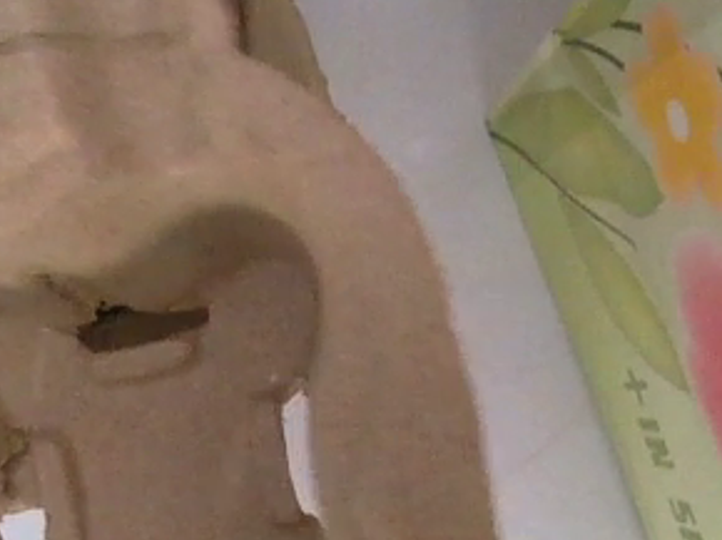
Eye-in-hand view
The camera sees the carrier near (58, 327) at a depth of 12.6 cm.
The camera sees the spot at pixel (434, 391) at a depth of 10.0 cm.
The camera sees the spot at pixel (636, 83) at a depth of 16.0 cm.
